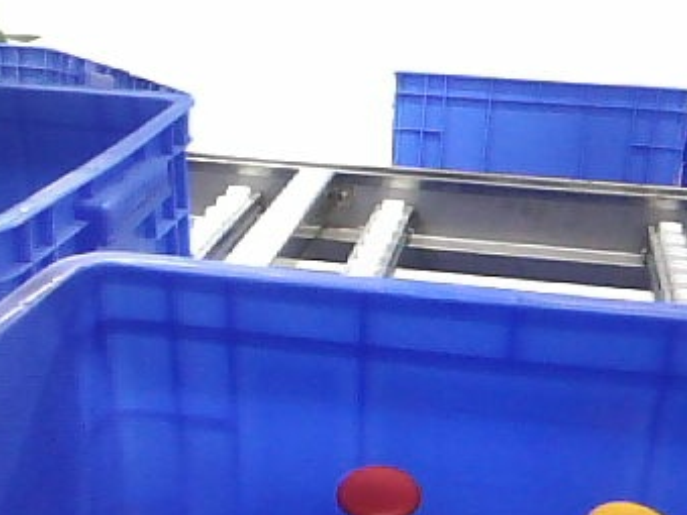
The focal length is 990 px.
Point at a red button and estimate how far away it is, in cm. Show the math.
Position in the image: (378, 495)
Opposite edges: (340, 504), (419, 485)
Apparent span = √((419 - 340)² + (504 - 485)²) = 81 px
Physical span ≈ 3.6 cm
Depth = focal length · physical span / apparent span = 990 · 3.6 / 81 = 44.0 cm
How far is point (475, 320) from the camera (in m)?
0.434
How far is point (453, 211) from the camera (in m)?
1.072
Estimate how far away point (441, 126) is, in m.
1.230
